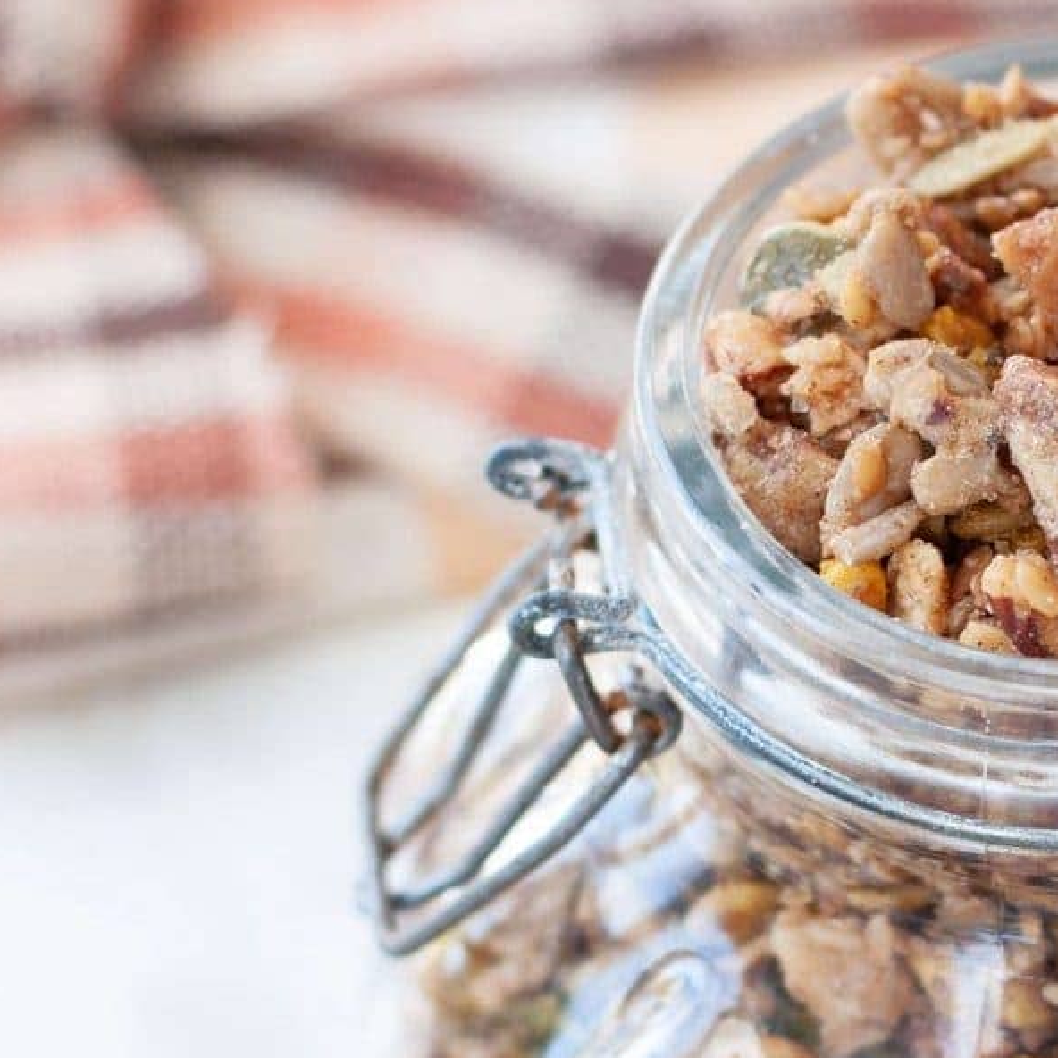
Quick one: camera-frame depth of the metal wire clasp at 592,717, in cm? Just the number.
36.4

